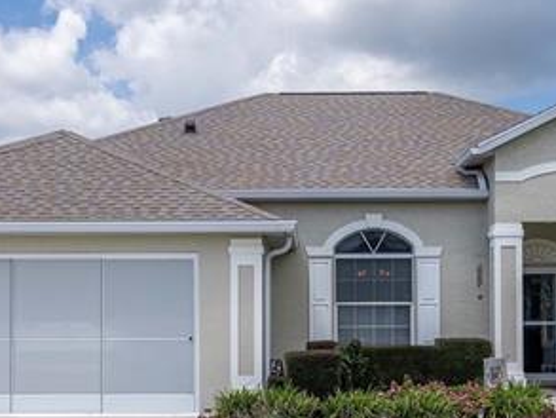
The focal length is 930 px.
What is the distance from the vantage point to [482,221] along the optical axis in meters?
16.8

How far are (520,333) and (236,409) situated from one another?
6.27m

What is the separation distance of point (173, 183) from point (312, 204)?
3.27 m

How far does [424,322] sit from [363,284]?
1.28m

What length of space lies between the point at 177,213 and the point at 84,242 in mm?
1446

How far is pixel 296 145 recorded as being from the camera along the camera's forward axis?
61.6 feet

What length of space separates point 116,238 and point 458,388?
5383 millimetres

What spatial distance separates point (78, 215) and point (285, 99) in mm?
8915

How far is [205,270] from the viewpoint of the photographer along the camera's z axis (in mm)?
13638

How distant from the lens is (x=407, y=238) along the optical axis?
16758 millimetres

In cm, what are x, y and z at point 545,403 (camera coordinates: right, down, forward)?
(367, 268, 1269)

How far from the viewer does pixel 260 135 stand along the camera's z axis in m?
19.4

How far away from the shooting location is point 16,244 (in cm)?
1358

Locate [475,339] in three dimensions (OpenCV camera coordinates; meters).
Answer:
(3.30, 2.19, 15.48)

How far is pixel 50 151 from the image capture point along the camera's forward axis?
1545 cm

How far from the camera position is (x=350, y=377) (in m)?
13.5

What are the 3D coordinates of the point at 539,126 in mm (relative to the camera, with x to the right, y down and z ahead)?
(4518, -1405, 16195)

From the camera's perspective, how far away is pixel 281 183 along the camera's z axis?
16.9 meters
